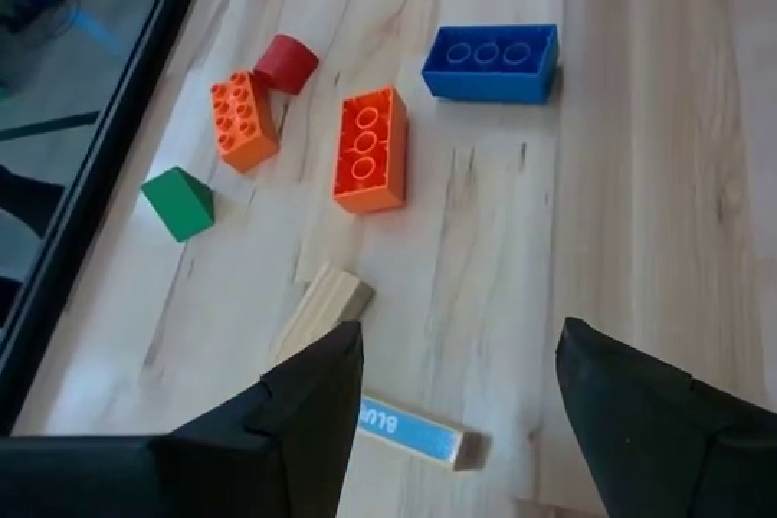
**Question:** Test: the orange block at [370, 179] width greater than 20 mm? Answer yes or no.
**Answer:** yes

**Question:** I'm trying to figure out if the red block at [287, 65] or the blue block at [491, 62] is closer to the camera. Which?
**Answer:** blue block

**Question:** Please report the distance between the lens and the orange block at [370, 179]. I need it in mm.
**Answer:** 237

